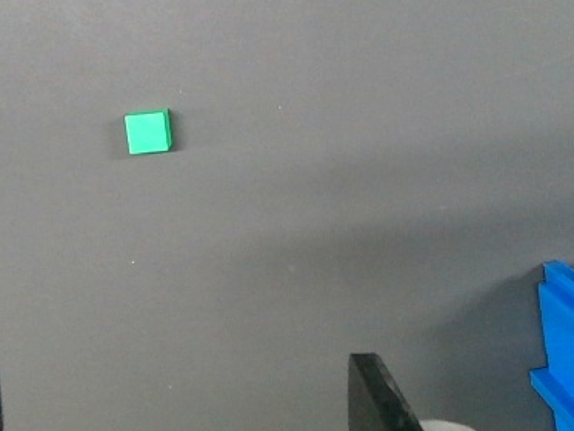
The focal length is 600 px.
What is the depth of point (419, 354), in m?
0.607
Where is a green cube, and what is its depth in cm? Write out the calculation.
Position in the image: (150, 128)
Edges: (127, 133), (170, 130)
Span in pixels = sqrt((170 - 127)^2 + (133 - 130)^2) = 43 px
Physical span ≈ 4.1 cm
Distance from the camera = focal length * physical span / span in pixels = 600 * 4.1 / 43 = 57.2 cm
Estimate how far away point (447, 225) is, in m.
0.580
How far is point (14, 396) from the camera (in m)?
0.632
